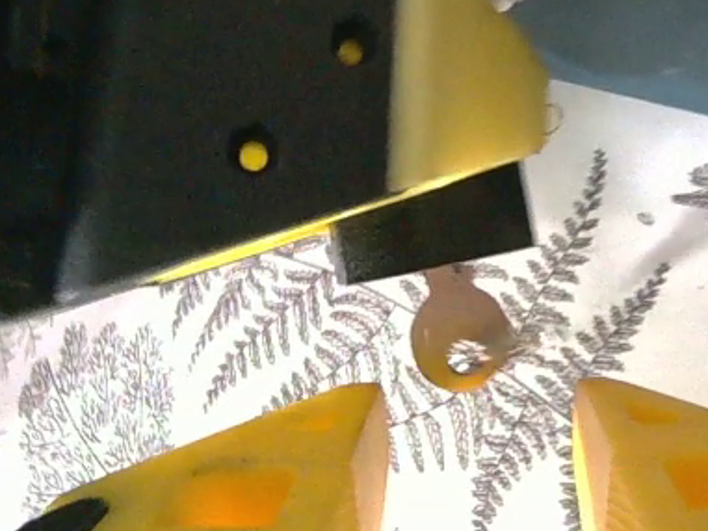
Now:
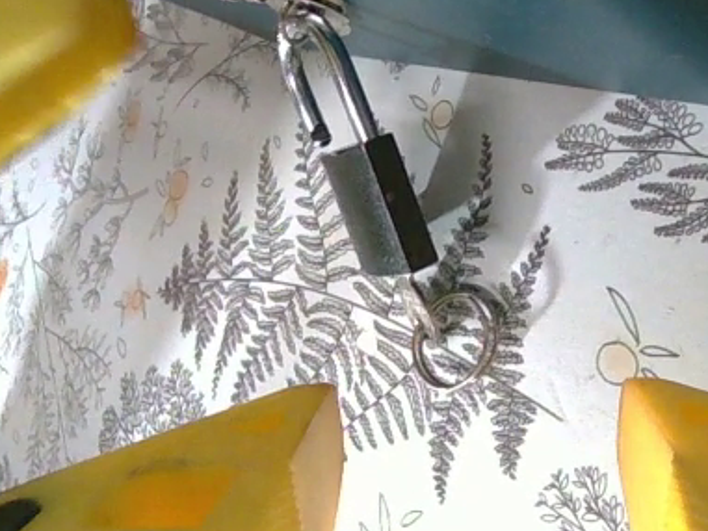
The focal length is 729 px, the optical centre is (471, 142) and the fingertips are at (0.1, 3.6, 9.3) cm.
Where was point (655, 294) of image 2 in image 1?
out of view
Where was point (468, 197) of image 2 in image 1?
[566, 213]
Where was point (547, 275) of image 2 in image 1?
[658, 318]
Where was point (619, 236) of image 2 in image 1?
out of view
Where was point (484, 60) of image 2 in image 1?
[626, 70]
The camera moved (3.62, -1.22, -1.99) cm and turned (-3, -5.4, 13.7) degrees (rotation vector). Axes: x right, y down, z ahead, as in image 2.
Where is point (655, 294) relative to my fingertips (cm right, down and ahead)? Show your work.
Match in image 1: out of view, so can't triangulate
Depth by eye: about 13.1 cm
Right of the camera = (x - centre x) * depth / focal length = (655 - 471) * 13.1 / 729 = 3.3 cm
Down from the camera = (y - centre y) * depth / focal length = (294 - 142) * 13.1 / 729 = 2.7 cm
Offset = (right, down, depth) - fingertips = (3.3, 2.7, 13.1) - (0.1, 3.6, 9.3) = (3.2, -0.9, 3.8) cm
Between the fingers? no
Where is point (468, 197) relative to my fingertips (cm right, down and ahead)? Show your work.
Match in image 1: (566, 213)
Lens distortion: small
With the camera's turn undone = (566, 213) rotated by (3, 5.4, -13.7) degrees = (646, 143)
Disparity in x = 646 - 468 = 178 px
Pixels from centre = 646 - 471 = 175 px
Depth = (focal length * move right - pixels from centre * move ahead) / disparity = (729 * 3.62 - 175 * (-1.99)) / 178 = (2638.98 - (-348.25)) / 178 = 2987.23 / 178 = 16.8 cm
Right of the camera = (x - centre x) * depth / focal length = (468 - 471) * 16.8 / 729 = -0.1 cm
Down from the camera = (y - centre y) * depth / focal length = (197 - 142) * 16.8 / 729 = 1.3 cm
Offset = (right, down, depth) - fingertips = (-0.1, 1.3, 16.8) - (0.1, 3.6, 9.3) = (-0.2, -2.3, 7.5) cm
Between the fingers? no
